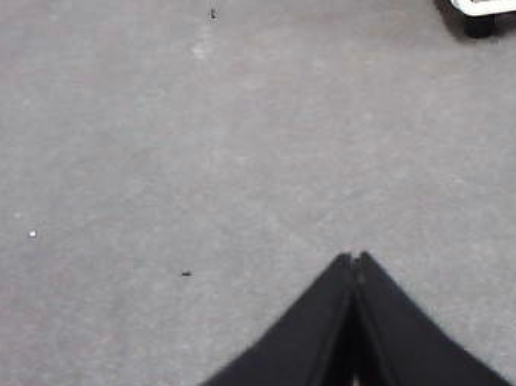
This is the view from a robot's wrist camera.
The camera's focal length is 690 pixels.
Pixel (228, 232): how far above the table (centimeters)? approximately 0.0 centimetres
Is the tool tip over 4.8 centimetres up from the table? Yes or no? yes
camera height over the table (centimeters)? approximately 20.4 centimetres
